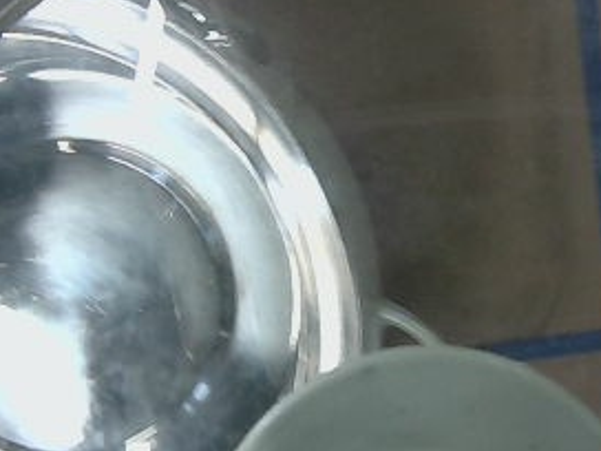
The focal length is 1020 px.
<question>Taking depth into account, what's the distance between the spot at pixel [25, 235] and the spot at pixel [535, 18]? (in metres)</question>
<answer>Looks like 0.240m.</answer>
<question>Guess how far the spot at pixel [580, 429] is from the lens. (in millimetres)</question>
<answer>It's 162mm away.</answer>
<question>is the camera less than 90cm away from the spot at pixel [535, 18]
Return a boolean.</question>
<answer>true</answer>
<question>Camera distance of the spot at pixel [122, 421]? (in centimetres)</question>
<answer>Roughly 30.1cm.</answer>
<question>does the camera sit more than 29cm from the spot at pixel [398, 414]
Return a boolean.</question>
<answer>false</answer>
